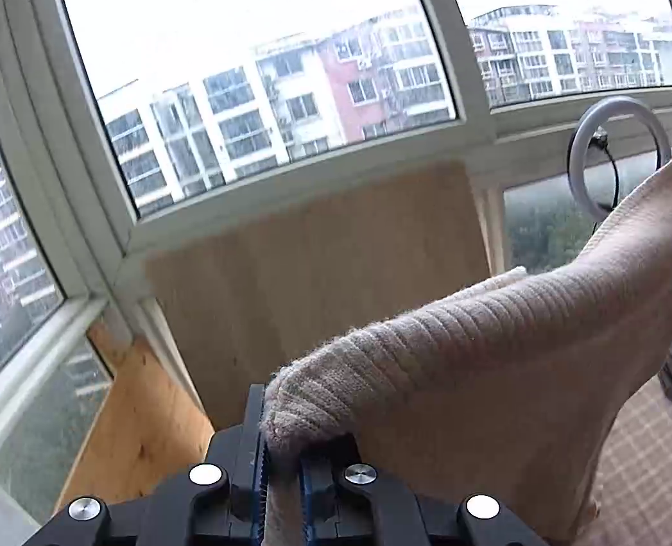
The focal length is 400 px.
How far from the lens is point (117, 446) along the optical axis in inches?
17.26

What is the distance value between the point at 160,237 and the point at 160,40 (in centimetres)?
33.4

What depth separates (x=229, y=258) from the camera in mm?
592

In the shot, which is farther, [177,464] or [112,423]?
[177,464]

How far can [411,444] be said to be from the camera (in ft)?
0.354

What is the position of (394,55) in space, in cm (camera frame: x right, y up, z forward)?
(10.7, 36.4, 58.7)

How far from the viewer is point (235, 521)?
0.063 m

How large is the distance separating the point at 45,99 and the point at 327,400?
2.212ft

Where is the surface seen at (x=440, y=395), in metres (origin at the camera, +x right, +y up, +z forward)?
(0.030, -0.034, 0.105)

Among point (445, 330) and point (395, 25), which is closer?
point (445, 330)

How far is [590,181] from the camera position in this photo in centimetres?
66.9

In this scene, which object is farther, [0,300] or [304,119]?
[304,119]

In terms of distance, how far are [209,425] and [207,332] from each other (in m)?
0.222

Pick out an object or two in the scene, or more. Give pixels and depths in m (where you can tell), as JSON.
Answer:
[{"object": "sweater", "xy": [515, 365], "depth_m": 0.112}, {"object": "windows", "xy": [226, 18]}]

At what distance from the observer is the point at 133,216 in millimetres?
584

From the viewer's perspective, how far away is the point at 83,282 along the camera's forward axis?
1.810 feet

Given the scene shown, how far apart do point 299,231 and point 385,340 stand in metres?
0.509

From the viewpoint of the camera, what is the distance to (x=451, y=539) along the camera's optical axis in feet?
0.203
